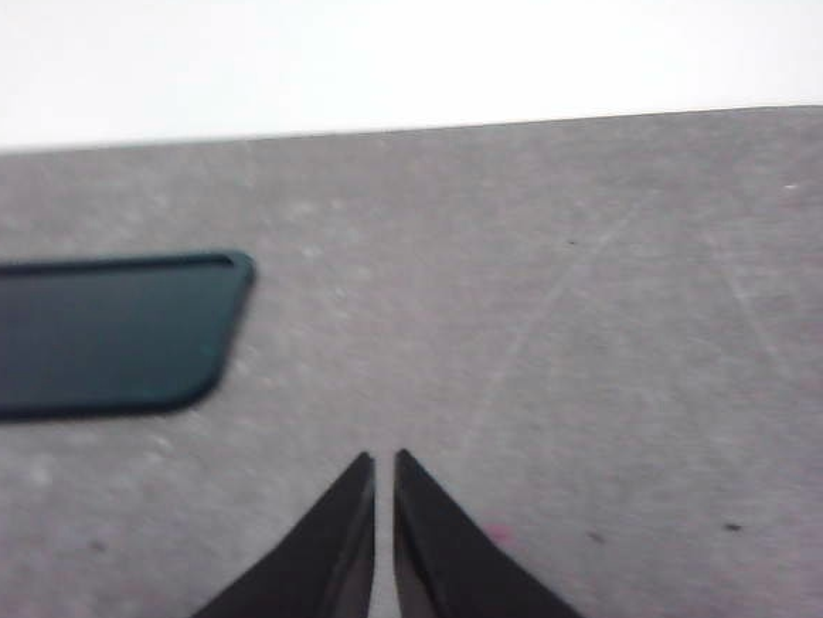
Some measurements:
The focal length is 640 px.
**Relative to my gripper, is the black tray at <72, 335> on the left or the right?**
left

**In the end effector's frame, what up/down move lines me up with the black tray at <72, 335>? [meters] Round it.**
0.07 m down

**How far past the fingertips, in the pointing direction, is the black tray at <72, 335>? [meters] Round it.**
around 0.25 m

